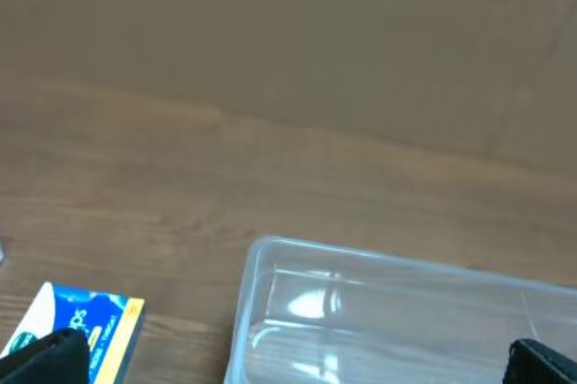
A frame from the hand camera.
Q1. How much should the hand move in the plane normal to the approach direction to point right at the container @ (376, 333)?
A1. 7.7 centimeters right and 22.2 centimeters down

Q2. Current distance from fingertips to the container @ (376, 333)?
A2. 33.8 centimeters

